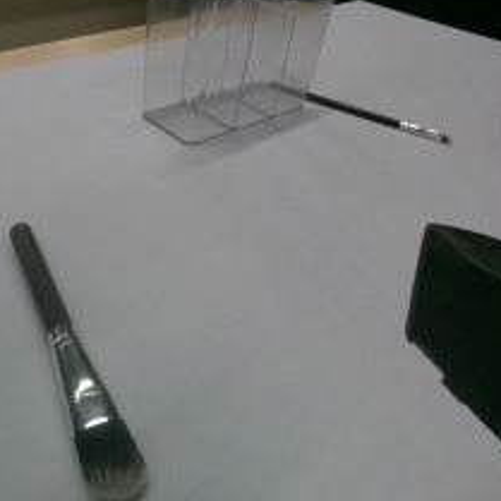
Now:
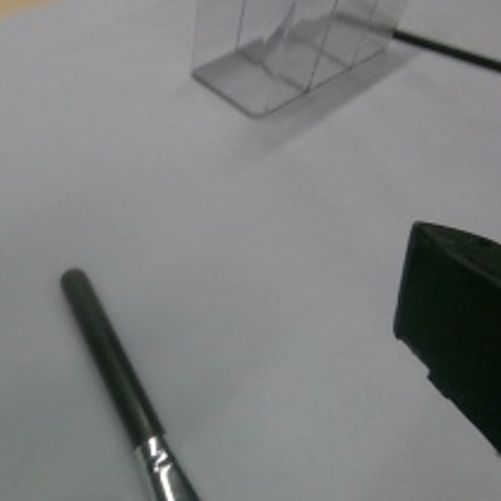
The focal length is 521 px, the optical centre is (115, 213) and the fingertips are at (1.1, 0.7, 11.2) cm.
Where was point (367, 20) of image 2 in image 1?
[285, 83]
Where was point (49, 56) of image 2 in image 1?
[26, 99]
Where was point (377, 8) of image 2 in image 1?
[286, 68]
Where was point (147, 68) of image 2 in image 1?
[107, 112]
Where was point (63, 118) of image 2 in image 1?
[32, 139]
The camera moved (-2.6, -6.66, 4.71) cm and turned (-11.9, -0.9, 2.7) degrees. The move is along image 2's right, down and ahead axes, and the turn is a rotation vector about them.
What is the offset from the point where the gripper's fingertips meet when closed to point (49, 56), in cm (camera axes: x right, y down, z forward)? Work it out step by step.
Same point in image 1: (26, 99)
Lens distortion: small
Corrected for the turn = (26, 99) rotated by (11.9, 0.9, -2.7) degrees = (20, -16)
Shift in y = -16 - 56 = -72 px
Pixels from centre = -16 - 213 = -229 px
Depth = (focal length * move down - pixels from centre * move ahead) / shift = (521 * (-6.66) - (-229) * 4.71) / (-72) = (-3469.86 - (-1078.59)) / (-72) = -2391.27 / (-72) = 33.2 cm
Right of the camera = (x - centre x) * depth / focal length = (49 - 115) * 33.2 / 521 = -4.2 cm
Down from the camera = (y - centre y) * depth / focal length = (56 - 213) * 33.2 / 521 = -10.0 cm
From the fingertips = (right, down, depth) - fingertips = (-4.2, -10.0, 33.2) - (1.1, 0.7, 11.2) = (-5.3, -10.7, 22.0) cm
Is that point where the fingertips would close? no
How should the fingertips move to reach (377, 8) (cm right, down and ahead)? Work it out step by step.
Same point in image 1: (286, 68)
Lens distortion: small
Corrected for the turn = (286, 68) rotated by (11.9, 0.9, -2.7) degrees = (300, -68)
Shift in x = 300 - 377 = -77 px
Pixels from centre = 300 - 115 = 185 px
Depth = (focal length * move right - pixels from centre * move ahead) / shift = (521 * (-2.6) - 185 * 4.71) / (-77) = (-1354.6 - 871.35) / (-77) = -2225.95 / (-77) = 28.9 cm
Right of the camera: about 14.7 cm
Down from the camera: about -11.5 cm
From the fingertips = (right, down, depth) - fingertips = (14.7, -11.5, 28.9) - (1.1, 0.7, 11.2) = (13.6, -12.2, 17.7) cm
Is that point where the fingertips would close? no
